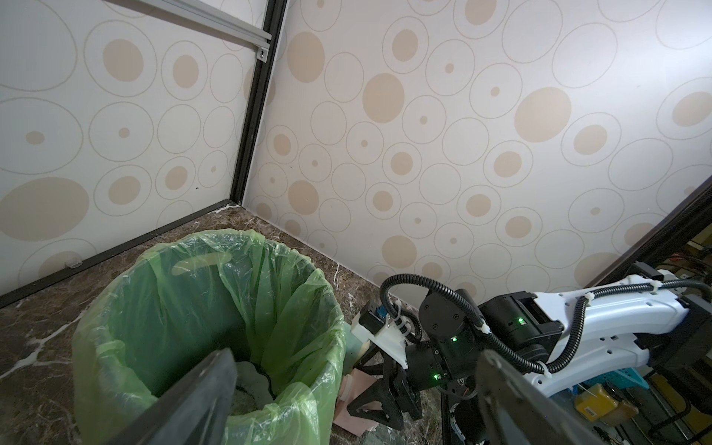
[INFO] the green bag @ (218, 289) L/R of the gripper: left
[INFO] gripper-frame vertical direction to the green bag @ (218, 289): down
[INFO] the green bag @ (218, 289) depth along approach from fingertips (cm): 17.9
